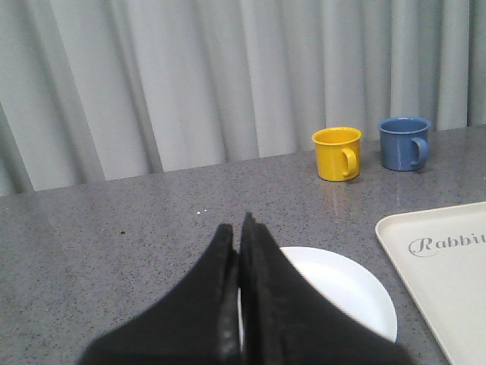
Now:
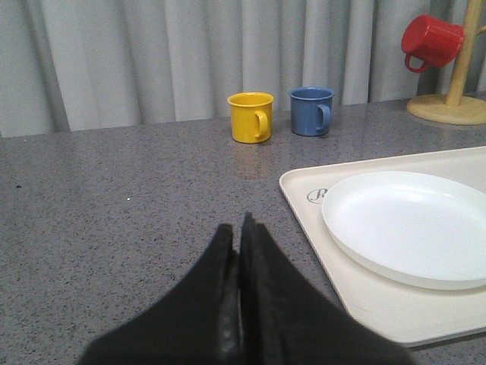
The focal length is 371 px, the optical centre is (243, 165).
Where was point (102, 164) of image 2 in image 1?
[193, 208]
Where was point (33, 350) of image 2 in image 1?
out of view
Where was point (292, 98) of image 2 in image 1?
[382, 131]
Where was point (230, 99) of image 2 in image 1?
[314, 137]
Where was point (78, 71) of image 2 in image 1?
[169, 117]
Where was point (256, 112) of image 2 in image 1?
[343, 150]
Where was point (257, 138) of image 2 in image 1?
[344, 176]
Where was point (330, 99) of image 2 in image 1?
[426, 131]
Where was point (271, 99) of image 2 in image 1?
[359, 135]
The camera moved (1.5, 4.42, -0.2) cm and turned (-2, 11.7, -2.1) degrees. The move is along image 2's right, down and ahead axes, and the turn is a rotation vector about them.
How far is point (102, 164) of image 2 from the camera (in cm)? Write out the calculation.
Same point in image 1: (193, 208)
Lens distortion: small
Corrected for the turn = (193, 208) rotated by (2, -11.7, 2.1) degrees = (111, 193)
Parallax in y = 193 - 164 = 29 px
Pixels from centre = 193 - 165 = 28 px
Depth = (focal length × move down - pixels from centre × move ahead) / parallax = (371 × 4.42 - 28 × (-0.2)) / 29 = (1639.82 - (-5.6)) / 29 = 1645.42 / 29 = 56.7 cm
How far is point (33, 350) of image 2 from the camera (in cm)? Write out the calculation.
Same point in image 1: out of view, so can't triangulate
Estimated depth ≈ 27.9 cm
